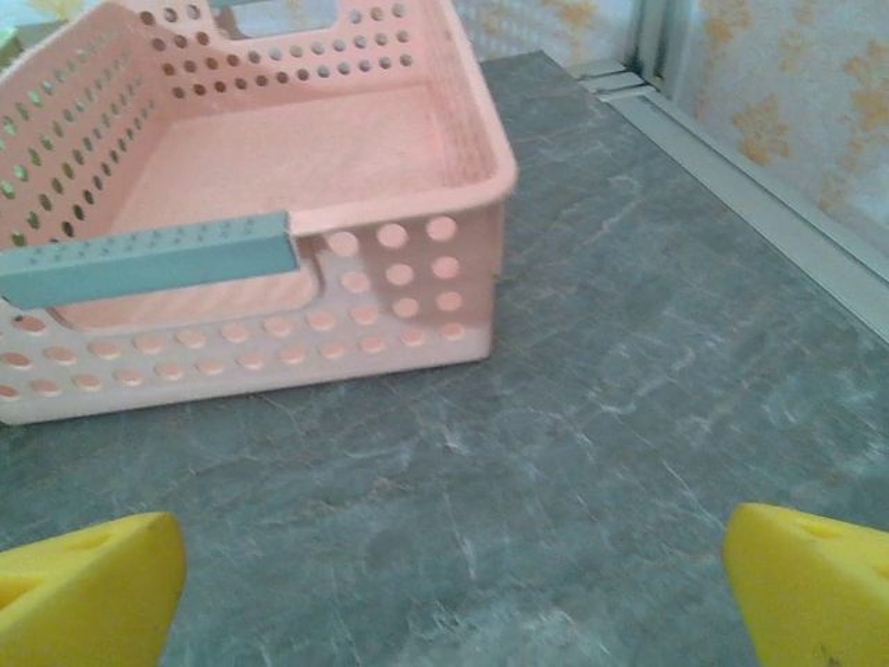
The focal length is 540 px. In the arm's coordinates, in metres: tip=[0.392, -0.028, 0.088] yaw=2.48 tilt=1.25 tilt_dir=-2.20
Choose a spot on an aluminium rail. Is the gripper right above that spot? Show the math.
Aluminium rail: pixel (756, 209)
Where the gripper would land: (477, 653)
Offset right in the image ≈ 0.161 m
Offset up in the image ≈ 0.215 m
Image right, in the arm's axes = (cos(yaw), sin(yaw)) = (cos(2.48), sin(2.48)) = (-0.789, 0.614)
Image up, in the arm's axes = (-sin(yaw), cos(yaw)) = (-0.614, -0.789)
Move = offset right × image right + offset up × image up = 0.161 × (-0.789, 0.614) + 0.215 × (-0.614, -0.789) = (-0.259, -0.071) m
Target = tip + move = (0.392, -0.028) + (-0.259, -0.071) = (0.133, -0.099) m
Length of the move = √((-0.259)² + (-0.071)²) = 0.269 m
Lined up (within 0.02 m)? 0.269 ≥ 0.02, so no
